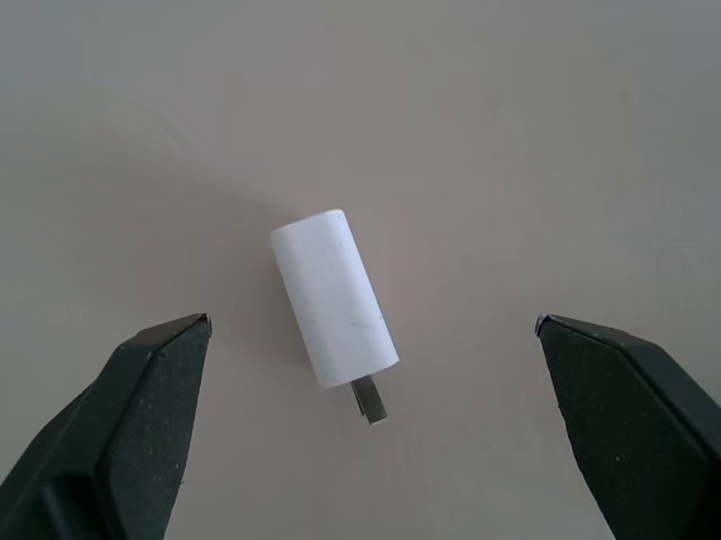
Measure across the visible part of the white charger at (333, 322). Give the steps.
Physical size ≈ 2.4 cm
Endpoints: (301, 334), (379, 307)
Apparent size = √((379 − 301)² + (334 − 307)²) = 83 px
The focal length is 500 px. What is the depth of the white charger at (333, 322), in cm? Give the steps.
Distance from the camera = focal length × physical size / apparent size = 500 × 2.4 / 83 = 14.5 cm
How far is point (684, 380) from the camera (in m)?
0.069
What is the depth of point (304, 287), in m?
0.143
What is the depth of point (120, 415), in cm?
6.4
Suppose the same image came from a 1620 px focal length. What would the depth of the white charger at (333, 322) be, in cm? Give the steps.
Distance from the camera = focal length × physical size / apparent size = 1620 × 2.4 / 83 = 46.8 cm
